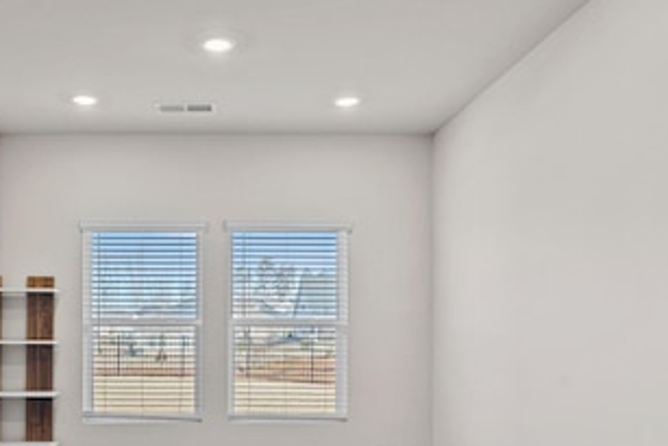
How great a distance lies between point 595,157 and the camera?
3.25 meters

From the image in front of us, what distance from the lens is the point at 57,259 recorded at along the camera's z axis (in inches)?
189

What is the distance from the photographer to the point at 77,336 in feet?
15.6

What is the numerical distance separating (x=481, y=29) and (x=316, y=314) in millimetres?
2338

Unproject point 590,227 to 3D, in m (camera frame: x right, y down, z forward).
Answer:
(1.09, 0.04, 3.25)

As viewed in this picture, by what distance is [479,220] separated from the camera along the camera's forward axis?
450 cm

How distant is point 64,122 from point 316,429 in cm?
287

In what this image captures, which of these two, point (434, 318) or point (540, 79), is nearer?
point (540, 79)

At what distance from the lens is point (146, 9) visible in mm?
3110

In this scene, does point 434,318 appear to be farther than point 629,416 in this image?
Yes

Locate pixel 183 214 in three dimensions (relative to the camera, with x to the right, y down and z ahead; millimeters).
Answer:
(-1126, -64, 5004)

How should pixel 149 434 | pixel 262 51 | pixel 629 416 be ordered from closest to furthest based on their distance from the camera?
pixel 629 416 < pixel 262 51 < pixel 149 434

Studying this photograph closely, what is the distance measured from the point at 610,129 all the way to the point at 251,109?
2.24 m

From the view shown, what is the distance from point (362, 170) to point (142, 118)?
1.67 m

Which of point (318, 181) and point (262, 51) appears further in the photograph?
point (318, 181)

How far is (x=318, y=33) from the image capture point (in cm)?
348

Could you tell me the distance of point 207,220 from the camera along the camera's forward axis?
503cm

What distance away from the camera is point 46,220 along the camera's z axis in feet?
15.8

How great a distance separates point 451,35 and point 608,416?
1918 mm

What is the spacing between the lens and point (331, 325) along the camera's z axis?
16.7ft

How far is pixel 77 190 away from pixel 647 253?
12.2 ft

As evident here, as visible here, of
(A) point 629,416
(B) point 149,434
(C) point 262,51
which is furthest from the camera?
(B) point 149,434

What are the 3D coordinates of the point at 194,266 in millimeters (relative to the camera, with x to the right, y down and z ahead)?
(-1044, 323, 4978)
